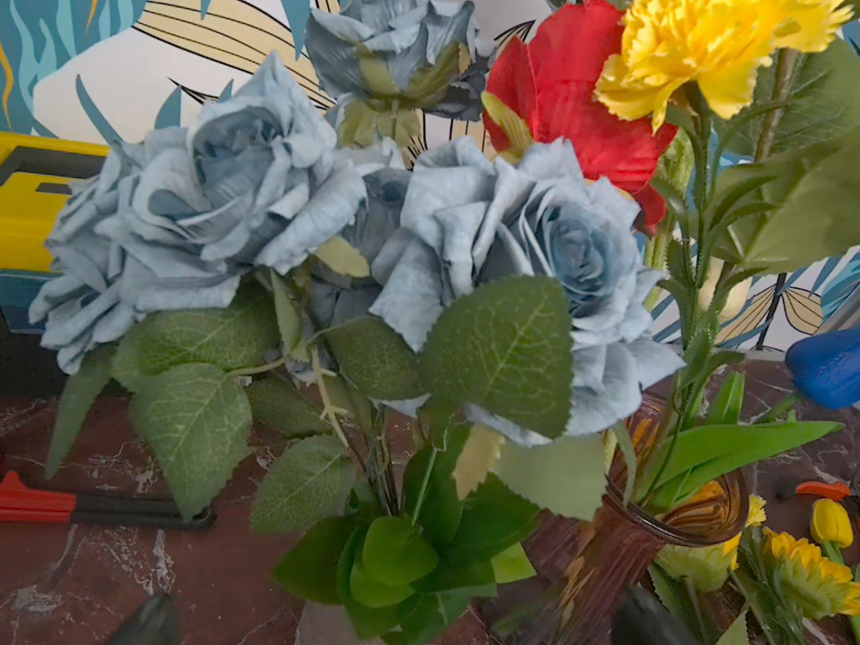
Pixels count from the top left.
Is it true that the leaf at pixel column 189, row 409 is anywhere but the right half of the image? -> yes
Starting at the yellow flower at pixel column 706, row 32 in the picture, which horizontal direction leads away from the leaf, right or left? -> right
